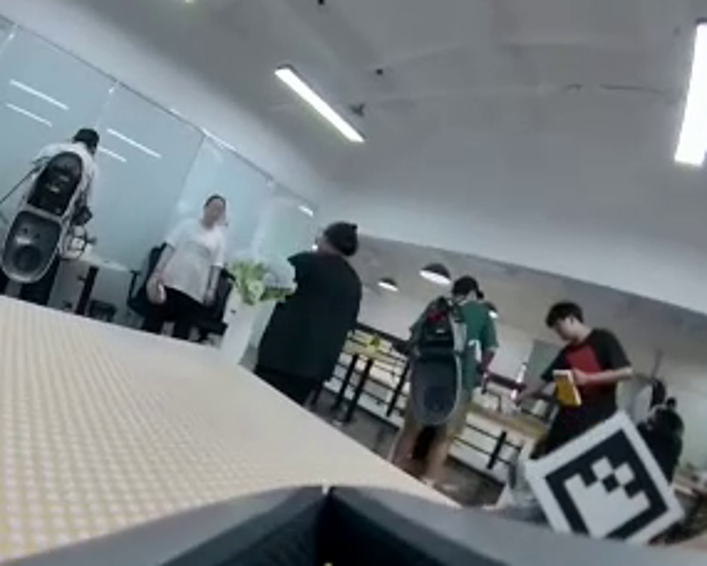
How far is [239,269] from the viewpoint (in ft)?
3.36

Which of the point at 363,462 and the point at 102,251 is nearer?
the point at 363,462

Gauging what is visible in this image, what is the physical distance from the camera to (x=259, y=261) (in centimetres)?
102.4

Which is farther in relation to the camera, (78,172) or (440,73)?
(440,73)

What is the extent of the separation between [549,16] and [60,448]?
12.378ft

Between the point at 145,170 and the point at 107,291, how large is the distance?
1.29 meters

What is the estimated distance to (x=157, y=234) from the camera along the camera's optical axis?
11.901 feet

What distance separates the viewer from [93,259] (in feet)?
8.71

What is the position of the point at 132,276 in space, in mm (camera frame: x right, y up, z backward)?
(-2187, 75, -3342)

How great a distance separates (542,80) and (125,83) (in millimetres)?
4011

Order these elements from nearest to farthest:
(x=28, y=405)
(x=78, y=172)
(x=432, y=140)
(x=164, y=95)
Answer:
1. (x=28, y=405)
2. (x=78, y=172)
3. (x=164, y=95)
4. (x=432, y=140)

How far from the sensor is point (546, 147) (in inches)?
152.82

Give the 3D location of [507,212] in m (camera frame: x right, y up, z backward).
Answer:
(1.691, 0.778, -3.978)

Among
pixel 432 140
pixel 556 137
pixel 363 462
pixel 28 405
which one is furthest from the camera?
pixel 432 140

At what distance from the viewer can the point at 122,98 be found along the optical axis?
302.8cm

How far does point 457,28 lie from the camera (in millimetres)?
3028

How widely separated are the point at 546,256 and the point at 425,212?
1.54 m

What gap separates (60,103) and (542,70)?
4413 millimetres

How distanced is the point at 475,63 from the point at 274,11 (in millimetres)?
2067

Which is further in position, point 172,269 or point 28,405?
point 172,269

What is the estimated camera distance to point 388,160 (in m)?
5.08

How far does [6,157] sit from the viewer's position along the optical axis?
2348 mm

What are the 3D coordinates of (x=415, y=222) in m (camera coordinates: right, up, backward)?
(0.770, 0.753, -4.597)
